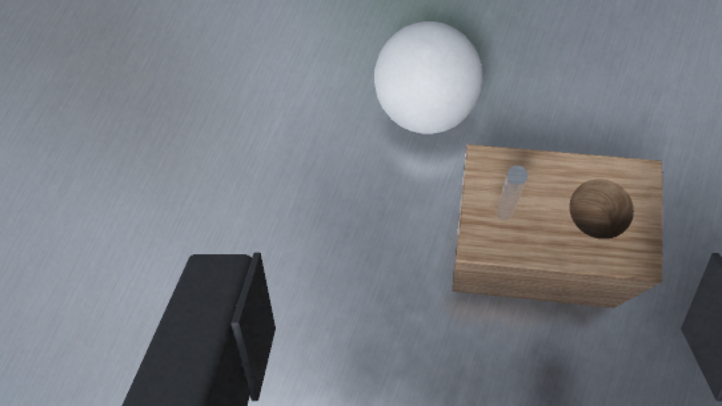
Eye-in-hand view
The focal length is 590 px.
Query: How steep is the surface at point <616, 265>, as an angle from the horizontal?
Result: Approximately 0 degrees.
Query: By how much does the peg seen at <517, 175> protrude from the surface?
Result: Approximately 3.1 cm.
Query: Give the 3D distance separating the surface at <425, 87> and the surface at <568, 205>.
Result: Approximately 6.9 cm.
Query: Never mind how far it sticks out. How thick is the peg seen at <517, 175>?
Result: Approximately 0.5 cm.
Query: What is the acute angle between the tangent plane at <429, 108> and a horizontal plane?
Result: Approximately 61 degrees.
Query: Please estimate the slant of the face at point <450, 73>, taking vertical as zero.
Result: Approximately 55 degrees.
